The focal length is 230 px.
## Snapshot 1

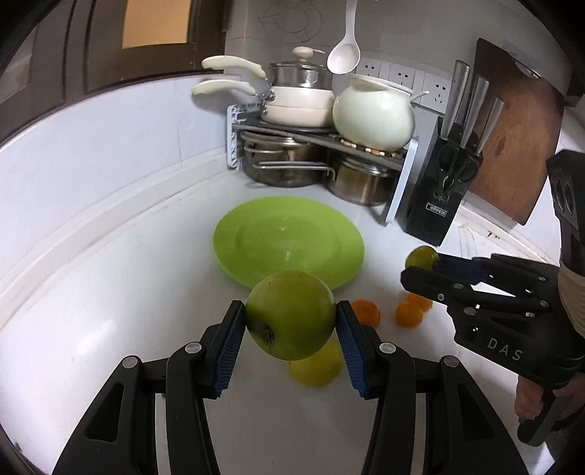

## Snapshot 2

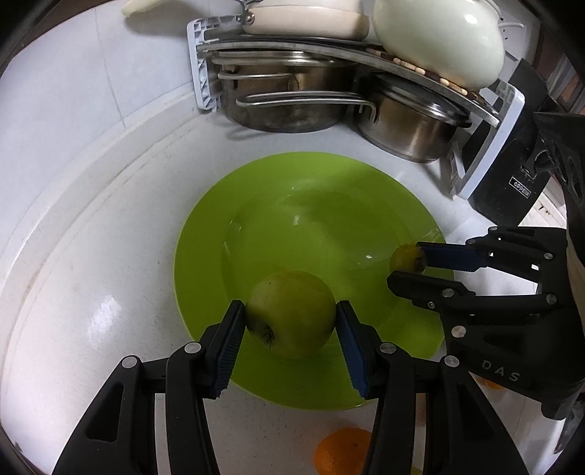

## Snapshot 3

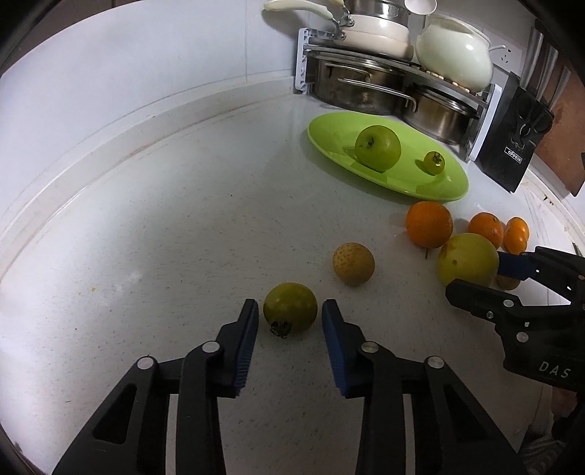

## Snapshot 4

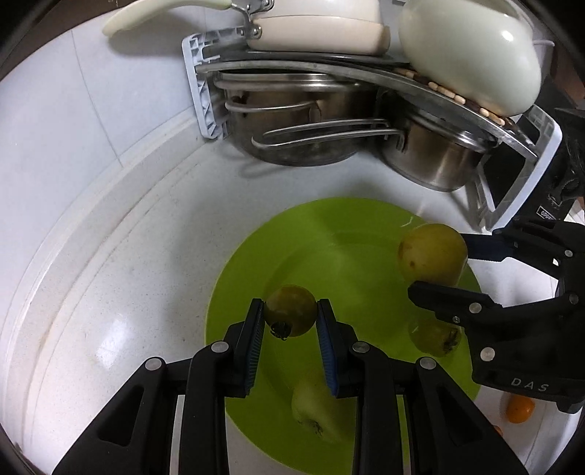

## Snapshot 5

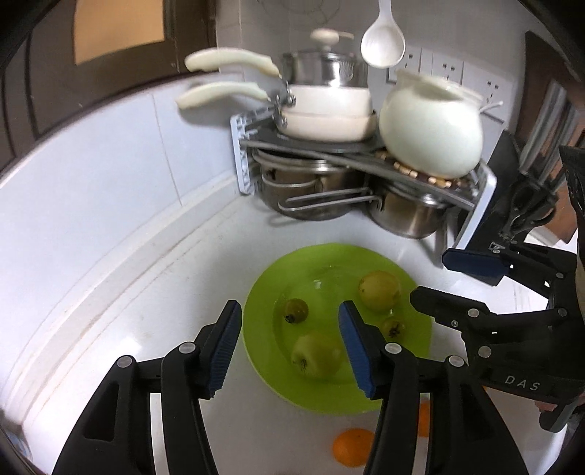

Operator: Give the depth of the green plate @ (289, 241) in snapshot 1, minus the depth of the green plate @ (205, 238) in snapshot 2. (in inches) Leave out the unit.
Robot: 6.9
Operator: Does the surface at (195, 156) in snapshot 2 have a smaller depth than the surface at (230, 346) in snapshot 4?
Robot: no
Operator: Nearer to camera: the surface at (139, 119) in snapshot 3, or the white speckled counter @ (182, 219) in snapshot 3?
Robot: white speckled counter @ (182, 219) in snapshot 3
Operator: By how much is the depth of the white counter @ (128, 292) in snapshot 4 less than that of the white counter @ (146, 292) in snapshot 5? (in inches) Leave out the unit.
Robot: 4.3
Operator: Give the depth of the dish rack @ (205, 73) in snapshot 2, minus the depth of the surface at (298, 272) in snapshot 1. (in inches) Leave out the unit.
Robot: 4.8
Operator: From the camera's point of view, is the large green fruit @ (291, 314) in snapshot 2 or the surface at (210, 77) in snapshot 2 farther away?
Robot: surface at (210, 77) in snapshot 2
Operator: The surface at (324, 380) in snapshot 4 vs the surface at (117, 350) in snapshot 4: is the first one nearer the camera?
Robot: yes
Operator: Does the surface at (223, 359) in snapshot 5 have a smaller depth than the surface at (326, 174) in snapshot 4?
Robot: yes
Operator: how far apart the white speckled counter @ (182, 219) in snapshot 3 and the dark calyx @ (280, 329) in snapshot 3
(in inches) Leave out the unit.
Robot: 5.0
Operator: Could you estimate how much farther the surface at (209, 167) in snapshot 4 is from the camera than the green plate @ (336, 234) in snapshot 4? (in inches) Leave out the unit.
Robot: 2.9
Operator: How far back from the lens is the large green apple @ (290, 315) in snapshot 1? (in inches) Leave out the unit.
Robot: 3.8
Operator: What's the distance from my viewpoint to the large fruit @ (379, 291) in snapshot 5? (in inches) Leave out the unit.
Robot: 9.0
